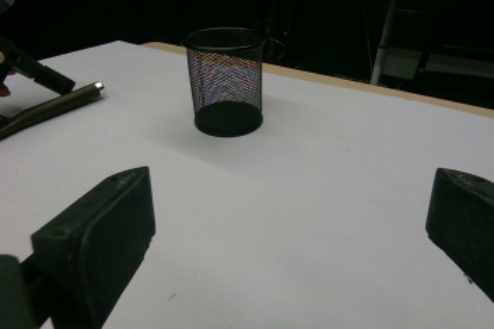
Prompt: Does a 10 centimeters opening suffice to grasp the cup across its width? (yes/no)
Response: Yes

Prompt: How long is the cup from one end to the other, in centimeters?
Response: ~12.6 centimeters

